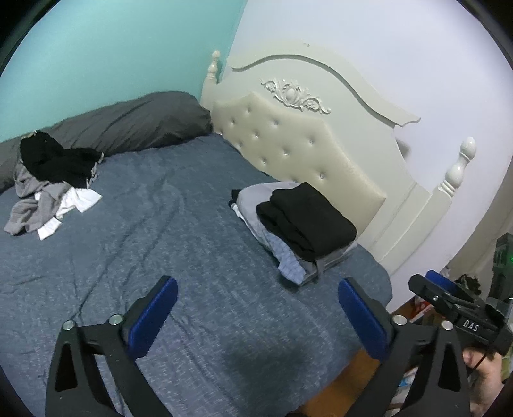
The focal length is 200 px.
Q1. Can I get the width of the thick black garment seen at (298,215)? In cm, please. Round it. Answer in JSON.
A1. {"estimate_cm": 22}

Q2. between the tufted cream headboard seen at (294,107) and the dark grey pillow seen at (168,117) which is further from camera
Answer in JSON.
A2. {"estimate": "dark grey pillow"}

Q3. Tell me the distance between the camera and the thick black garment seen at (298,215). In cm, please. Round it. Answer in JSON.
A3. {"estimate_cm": 47}

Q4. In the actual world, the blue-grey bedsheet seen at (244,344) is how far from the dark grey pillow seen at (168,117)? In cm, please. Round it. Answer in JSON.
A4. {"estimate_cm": 102}

